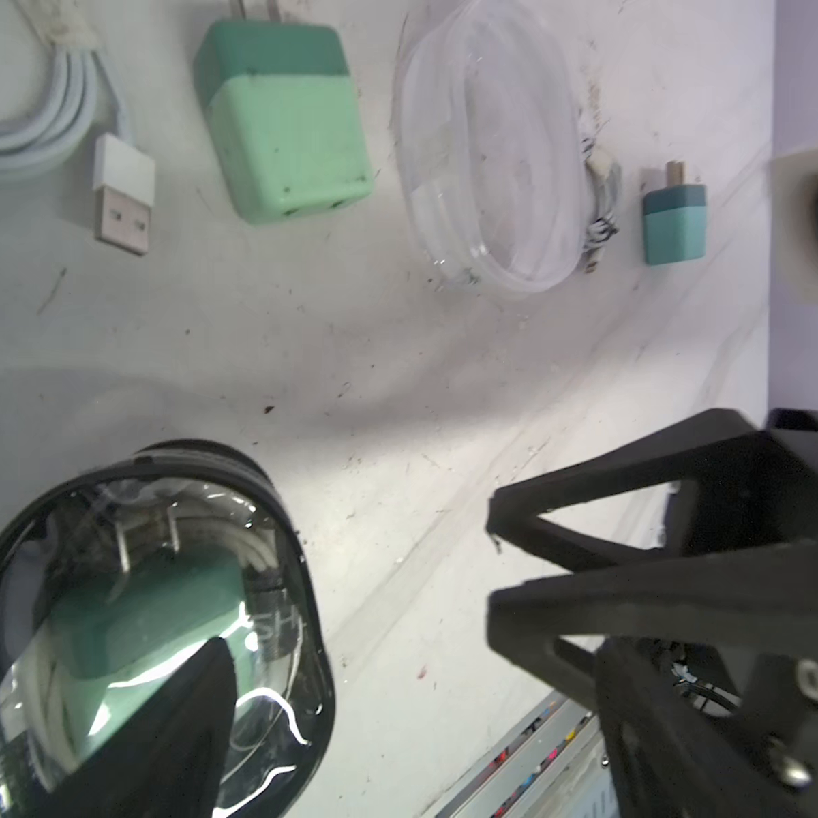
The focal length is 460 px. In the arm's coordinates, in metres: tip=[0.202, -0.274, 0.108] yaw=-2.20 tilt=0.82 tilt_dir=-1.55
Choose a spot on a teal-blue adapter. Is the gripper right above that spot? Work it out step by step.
Teal-blue adapter: pixel (673, 223)
Where the gripper would land: (326, 599)
Offset right in the image ≈ 0.263 m
Offset up in the image ≈ 0.158 m
Image right, in the arm's axes = (cos(yaw), sin(yaw)) = (cos(-2.20), sin(-2.20)) = (-0.589, -0.808)
Image up, in the arm's axes = (-sin(yaw), cos(yaw)) = (0.808, -0.589)
Move = offset right · image right + offset up · image up = 0.263 · (-0.589, -0.808) + 0.158 · (0.808, -0.589) = (-0.027, -0.306) m
Goal = tip + move = (0.202, -0.274) + (-0.027, -0.306) = (0.175, -0.580) m
Distance to move = √((-0.027)² + (-0.306)²) = 0.307 m
Lined up (within 0.02 m)? 0.307 ≥ 0.02, so no
